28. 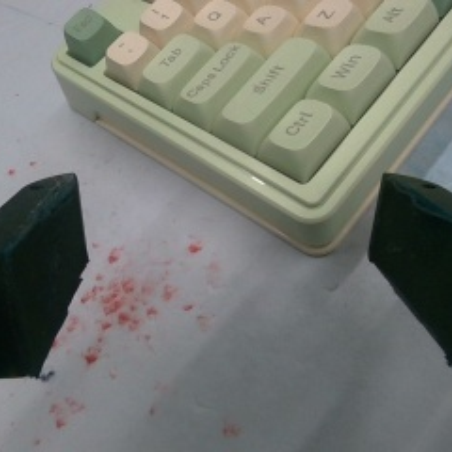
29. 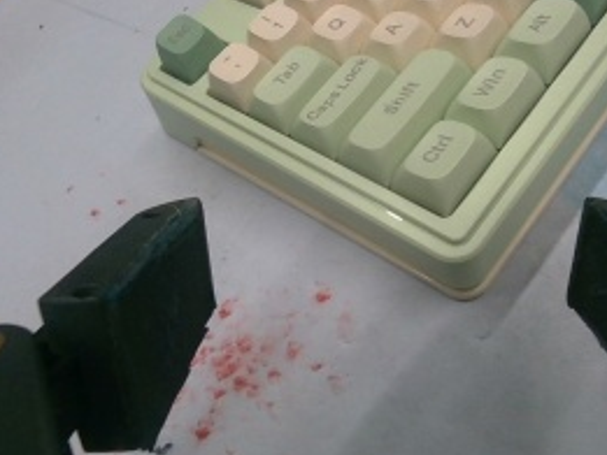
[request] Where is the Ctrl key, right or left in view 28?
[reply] right
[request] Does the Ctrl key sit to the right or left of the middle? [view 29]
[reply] right
